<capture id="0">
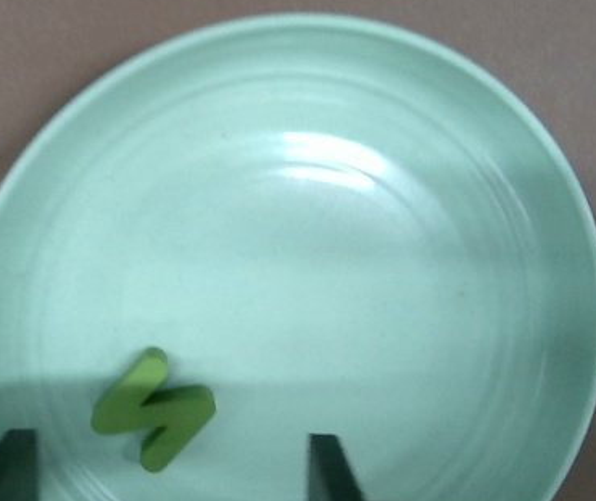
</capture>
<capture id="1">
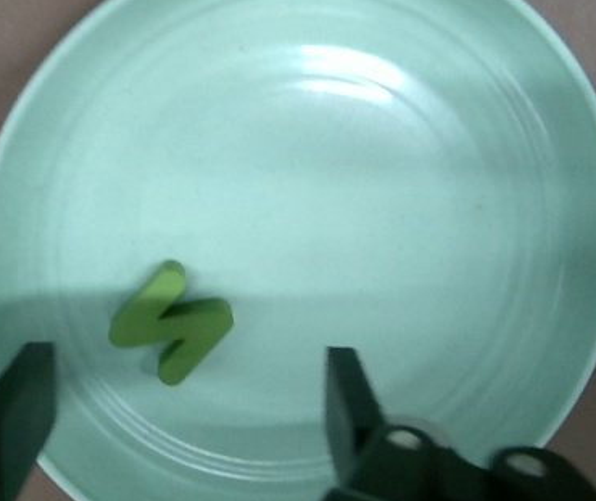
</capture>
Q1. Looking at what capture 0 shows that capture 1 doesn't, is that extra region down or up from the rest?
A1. up

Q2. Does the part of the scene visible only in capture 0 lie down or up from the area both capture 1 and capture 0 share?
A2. up

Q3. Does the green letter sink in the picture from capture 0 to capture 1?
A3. no

